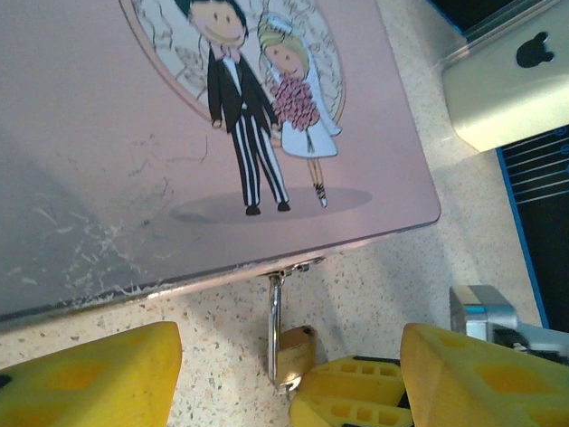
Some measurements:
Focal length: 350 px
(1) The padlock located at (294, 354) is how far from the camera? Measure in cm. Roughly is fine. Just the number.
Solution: 20
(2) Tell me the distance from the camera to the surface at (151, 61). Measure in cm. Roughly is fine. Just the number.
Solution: 11
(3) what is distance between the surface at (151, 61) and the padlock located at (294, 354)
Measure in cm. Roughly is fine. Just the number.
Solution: 16
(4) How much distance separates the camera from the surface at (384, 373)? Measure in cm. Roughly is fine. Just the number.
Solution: 21
